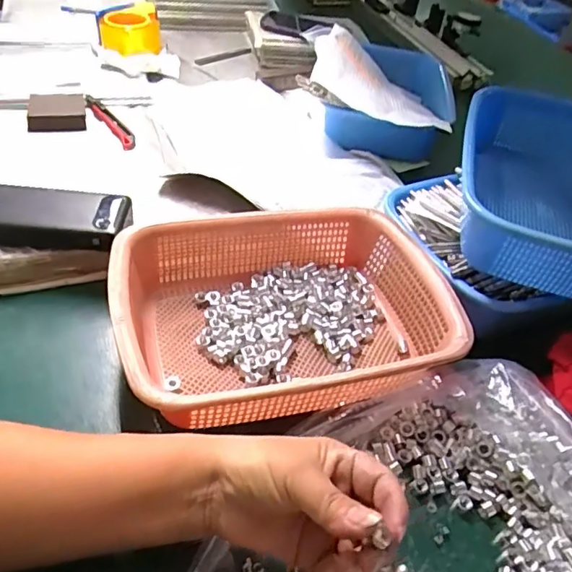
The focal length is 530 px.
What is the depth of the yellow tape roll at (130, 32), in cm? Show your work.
Endpoints: (98, 28), (160, 28)
True span ~ 11.3 cm
Span in the image = 160 - 98 = 62 px
Distance = focal length * true span / span in the image = 530 * 11.3 / 62 = 96.6 cm
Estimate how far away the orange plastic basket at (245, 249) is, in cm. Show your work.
Endpoints: (114, 340), (460, 301)
True span ~ 31.8 cm
Span in the image = sqrt((460 - 114)**2 + (340 - 301)**2) = 348 px
Distance = focal length * true span / span in the image = 530 * 31.8 / 348 = 48.4 cm
